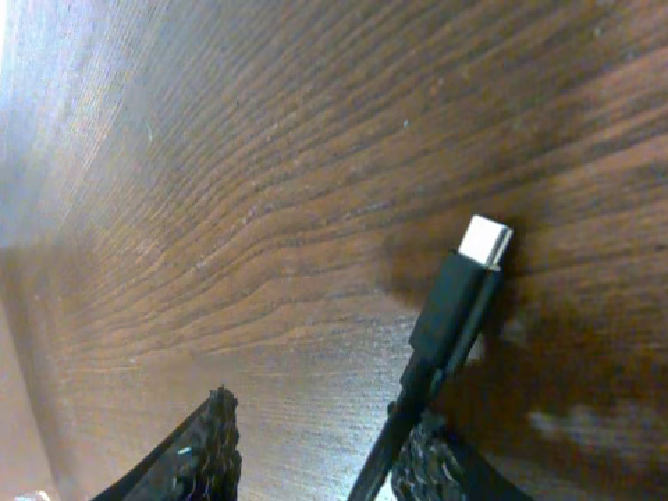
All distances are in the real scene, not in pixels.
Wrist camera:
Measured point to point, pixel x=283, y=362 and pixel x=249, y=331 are two centimetres apart.
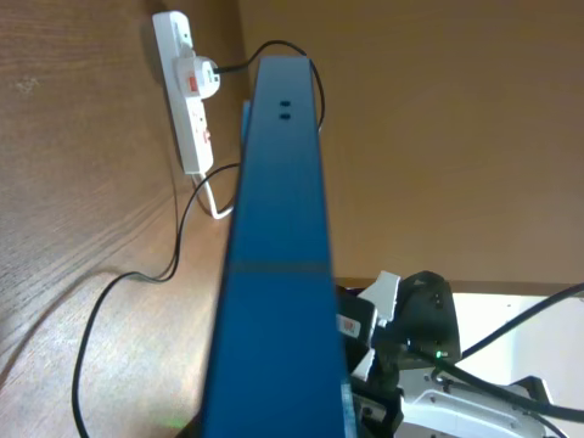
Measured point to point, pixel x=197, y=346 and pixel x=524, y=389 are forty-one centimetres apart.
